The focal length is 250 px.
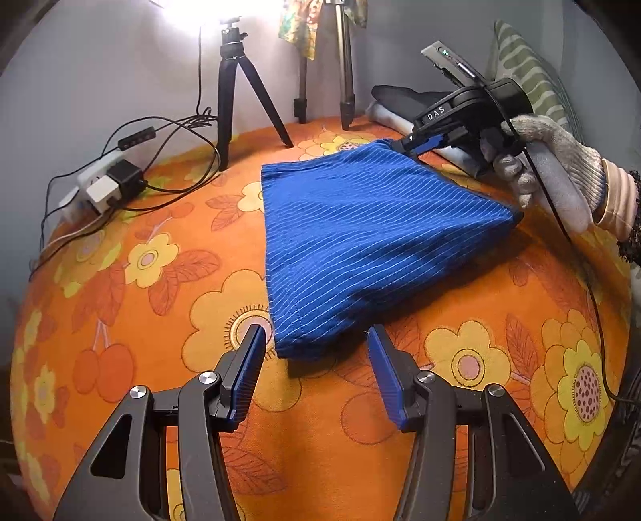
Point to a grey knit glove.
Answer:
[582, 160]

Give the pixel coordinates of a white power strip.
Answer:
[105, 184]

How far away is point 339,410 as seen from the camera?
0.394 ft

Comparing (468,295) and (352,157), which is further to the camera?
(352,157)

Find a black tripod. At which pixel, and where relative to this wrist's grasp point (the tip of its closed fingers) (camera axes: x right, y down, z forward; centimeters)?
(226, 93), offset (-11.5, -25.6, 11.5)

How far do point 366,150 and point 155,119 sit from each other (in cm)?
34.8

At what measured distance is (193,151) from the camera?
1.201 ft

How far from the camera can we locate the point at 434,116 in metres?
0.19

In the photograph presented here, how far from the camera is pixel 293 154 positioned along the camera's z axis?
0.32 m

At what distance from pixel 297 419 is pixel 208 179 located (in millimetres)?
287

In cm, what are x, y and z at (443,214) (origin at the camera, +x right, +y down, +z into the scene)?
(11.2, -4.6, 19.3)

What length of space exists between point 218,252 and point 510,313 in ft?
0.82

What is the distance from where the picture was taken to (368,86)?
16.47 inches

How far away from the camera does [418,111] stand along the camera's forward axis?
1.025ft

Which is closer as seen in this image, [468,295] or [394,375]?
[394,375]

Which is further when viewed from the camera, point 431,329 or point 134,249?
point 134,249

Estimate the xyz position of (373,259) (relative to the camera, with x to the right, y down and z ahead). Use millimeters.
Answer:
(37, -4, 157)

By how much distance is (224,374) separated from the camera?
7.9 centimetres

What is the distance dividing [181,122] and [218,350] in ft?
1.23

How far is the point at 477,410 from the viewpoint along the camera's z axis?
2.33 inches
